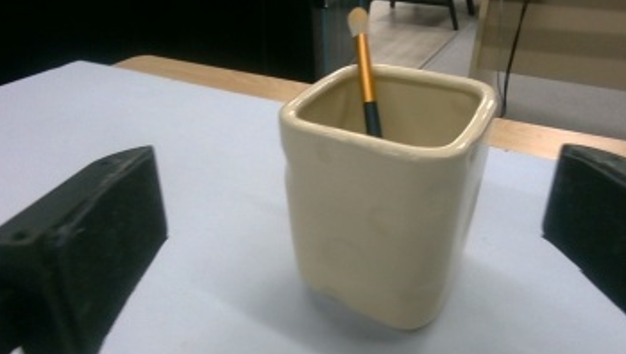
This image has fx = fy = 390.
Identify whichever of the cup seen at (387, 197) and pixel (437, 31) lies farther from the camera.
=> pixel (437, 31)
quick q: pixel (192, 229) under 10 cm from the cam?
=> nope
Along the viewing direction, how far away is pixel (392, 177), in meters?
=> 0.142
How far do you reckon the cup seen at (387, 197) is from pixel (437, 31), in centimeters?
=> 316.2
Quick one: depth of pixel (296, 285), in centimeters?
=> 22.5
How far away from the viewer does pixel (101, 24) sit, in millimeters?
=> 1269
